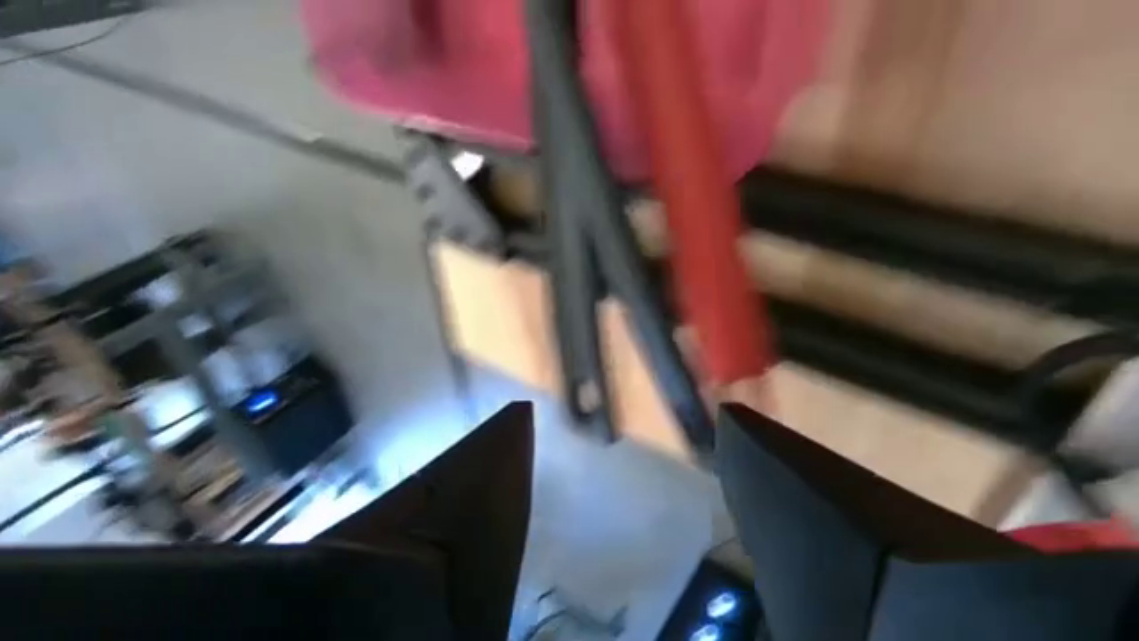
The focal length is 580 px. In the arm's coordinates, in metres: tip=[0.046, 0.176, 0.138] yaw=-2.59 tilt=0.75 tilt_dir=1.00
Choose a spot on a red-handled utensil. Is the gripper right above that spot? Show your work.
Red-handled utensil: pixel (686, 212)
Going straight down, the gripper lands at: (859, 201)
Gap right in the image ≈ -0.025 m
Gap up in the image ≈ 0.015 m
Image right, in the arm's axes = (cos(yaw), sin(yaw)) = (cos(-2.59), sin(-2.59)) = (-0.852, -0.524)
Image up, in the arm's axes = (-sin(yaw), cos(yaw)) = (0.524, -0.852)
Move = gap right * image right + gap up * image up = -0.025 * (-0.852, -0.524) + 0.015 * (0.524, -0.852) = (0.029, 0.000) m
Goal = tip + move = (0.046, 0.176) + (0.029, 0.000) = (0.075, 0.176) m
Length of the move = sqrt(0.029^2 + 0.000^2) = 0.029 m
Lined up (within 0.02 m)? 0.029 >= 0.02, so no
